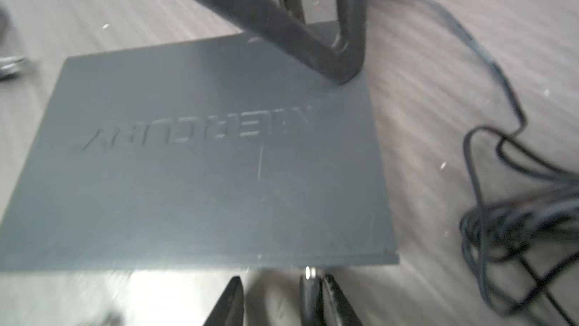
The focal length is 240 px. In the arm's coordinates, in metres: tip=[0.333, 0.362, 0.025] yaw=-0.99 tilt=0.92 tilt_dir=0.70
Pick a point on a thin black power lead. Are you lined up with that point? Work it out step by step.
Thin black power lead: at (503, 229)
Spot straight below the gripper: (283, 284)
Error right in the image ≈ 0.090 m
Error up in the image ≈ 0.017 m
Image right, in the arm's axes = (cos(yaw), sin(yaw)) = (cos(-0.99), sin(-0.99)) = (0.549, -0.836)
Image up, in the arm's axes = (-sin(yaw), cos(yaw)) = (0.836, 0.549)
Move = error right × image right + error up × image up = 0.090 × (0.549, -0.836) + 0.017 × (0.836, 0.549) = (0.064, -0.066) m
Goal = tip + move = (0.333, 0.362) + (0.064, -0.066) = (0.397, 0.296) m
Length of the move = √(0.064² + (-0.066)²) = 0.092 m
Lined up (within 0.02 m)? 0.092 ≥ 0.02, so no
